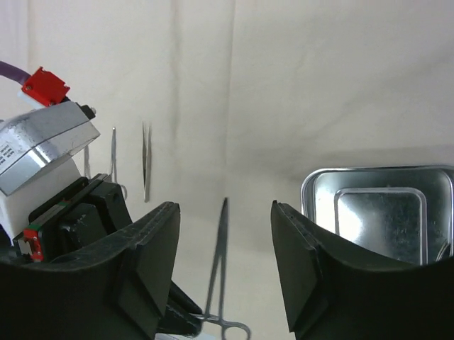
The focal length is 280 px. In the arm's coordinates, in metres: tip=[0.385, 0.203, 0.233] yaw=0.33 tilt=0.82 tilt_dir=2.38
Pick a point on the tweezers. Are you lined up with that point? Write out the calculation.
Tweezers: pixel (147, 163)
Where the gripper would land, going straight down: (301, 157)
Error right in the image: about -0.245 m
Error up in the image: about -0.023 m
Image right, in the arm's axes = (cos(yaw), sin(yaw)) = (cos(0.33), sin(0.33)) = (0.946, 0.324)
Image up, in the arm's axes = (-sin(yaw), cos(yaw)) = (-0.324, 0.946)
Move = error right * image right + error up * image up = -0.245 * (0.946, 0.324) + (-0.023) * (-0.324, 0.946) = (-0.224, -0.101) m
Target = tip + move = (0.385, 0.203) + (-0.224, -0.101) = (0.161, 0.102) m
Distance to move = sqrt((-0.224)^2 + (-0.101)^2) = 0.246 m
Lined up (within 0.02 m)? 0.246 >= 0.02, so no
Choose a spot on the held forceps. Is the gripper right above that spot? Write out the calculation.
Held forceps: pixel (218, 263)
Where the gripper would land, going straight down: (301, 157)
Error right in the image: about -0.115 m
Error up in the image: about -0.168 m
Image right, in the arm's axes = (cos(yaw), sin(yaw)) = (cos(0.33), sin(0.33)) = (0.946, 0.324)
Image up, in the arm's axes = (-sin(yaw), cos(yaw)) = (-0.324, 0.946)
Move = error right * image right + error up * image up = -0.115 * (0.946, 0.324) + (-0.168) * (-0.324, 0.946) = (-0.054, -0.196) m
Target = tip + move = (0.385, 0.203) + (-0.054, -0.196) = (0.331, 0.007) m
Distance to move = sqrt((-0.054)^2 + (-0.196)^2) = 0.203 m
Lined up (within 0.02 m)? 0.203 >= 0.02, so no
